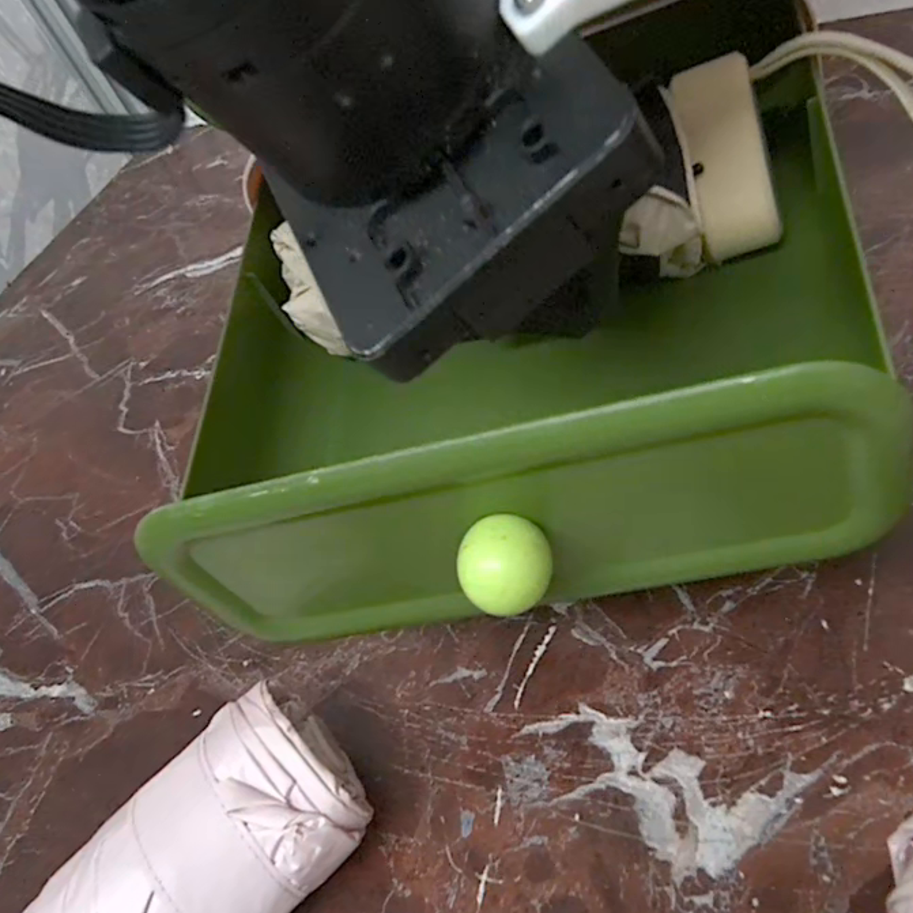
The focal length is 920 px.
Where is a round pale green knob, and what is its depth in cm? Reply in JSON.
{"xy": [501, 563], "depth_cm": 23.7}
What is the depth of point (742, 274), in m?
0.288
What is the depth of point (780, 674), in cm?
29.2
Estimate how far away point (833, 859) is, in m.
0.252
